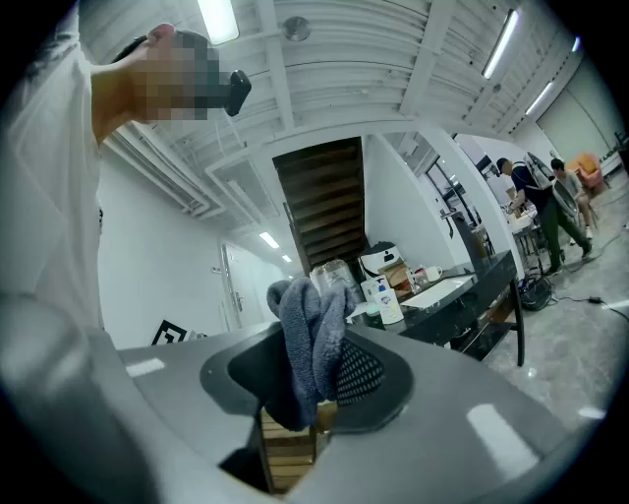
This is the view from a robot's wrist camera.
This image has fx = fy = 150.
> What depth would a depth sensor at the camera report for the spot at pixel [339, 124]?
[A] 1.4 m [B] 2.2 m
A
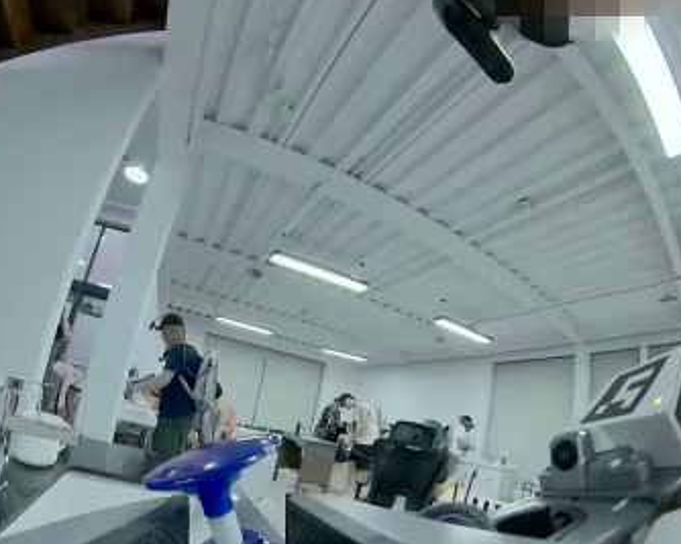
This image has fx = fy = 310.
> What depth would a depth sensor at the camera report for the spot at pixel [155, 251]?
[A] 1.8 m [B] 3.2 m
A
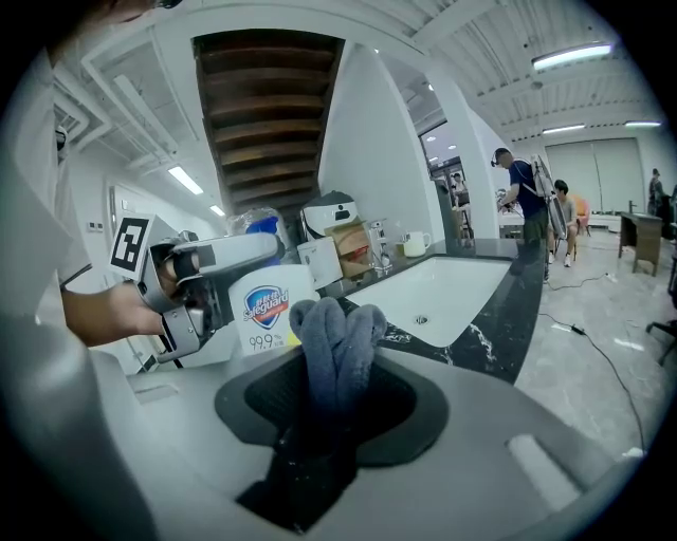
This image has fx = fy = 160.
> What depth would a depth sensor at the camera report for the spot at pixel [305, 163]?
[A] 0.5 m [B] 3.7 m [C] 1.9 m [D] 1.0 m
C
